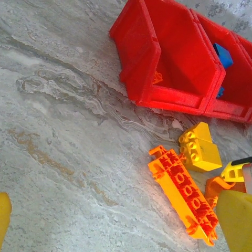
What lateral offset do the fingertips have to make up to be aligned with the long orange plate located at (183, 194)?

That's 80 millimetres right.

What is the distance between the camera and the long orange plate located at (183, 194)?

Roughly 228 millimetres from the viewpoint.

